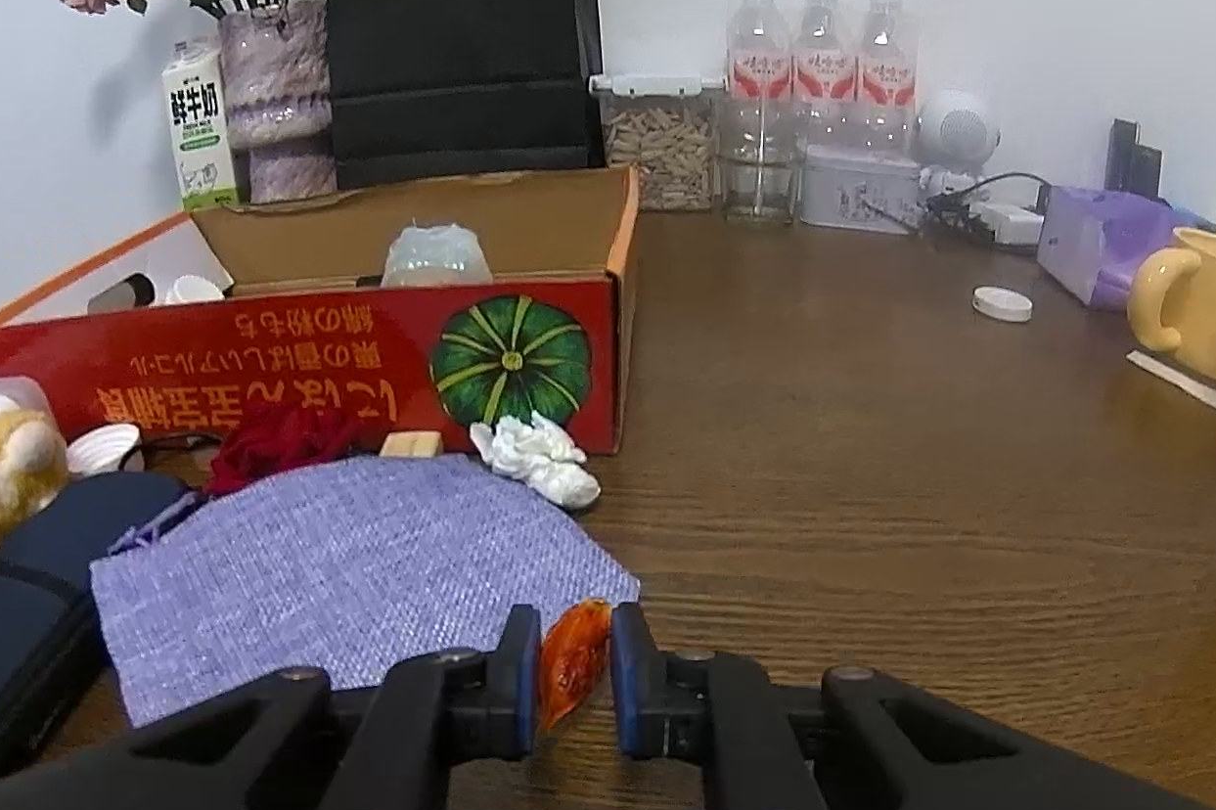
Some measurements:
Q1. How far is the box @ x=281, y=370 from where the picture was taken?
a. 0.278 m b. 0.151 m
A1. a.

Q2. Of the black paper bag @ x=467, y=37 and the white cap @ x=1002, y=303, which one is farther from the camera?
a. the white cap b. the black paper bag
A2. b.

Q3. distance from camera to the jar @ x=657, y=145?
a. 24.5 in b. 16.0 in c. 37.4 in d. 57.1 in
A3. a.

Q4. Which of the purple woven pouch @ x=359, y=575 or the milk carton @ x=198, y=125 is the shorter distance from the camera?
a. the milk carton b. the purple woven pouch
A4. b.

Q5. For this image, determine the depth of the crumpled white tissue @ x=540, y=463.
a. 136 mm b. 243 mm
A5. b.

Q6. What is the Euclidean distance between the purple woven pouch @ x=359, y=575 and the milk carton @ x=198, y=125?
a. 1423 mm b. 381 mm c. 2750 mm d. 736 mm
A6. d.

